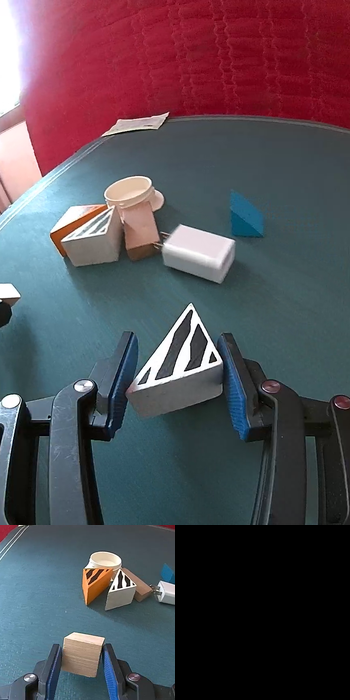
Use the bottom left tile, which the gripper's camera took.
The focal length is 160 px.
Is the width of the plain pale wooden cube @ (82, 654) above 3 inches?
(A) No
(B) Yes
A
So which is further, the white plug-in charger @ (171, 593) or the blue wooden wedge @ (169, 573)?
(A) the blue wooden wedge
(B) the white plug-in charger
A
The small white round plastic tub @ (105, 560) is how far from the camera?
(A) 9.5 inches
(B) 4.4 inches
A
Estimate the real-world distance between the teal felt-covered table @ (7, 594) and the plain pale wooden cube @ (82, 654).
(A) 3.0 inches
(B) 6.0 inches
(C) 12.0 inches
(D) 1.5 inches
B
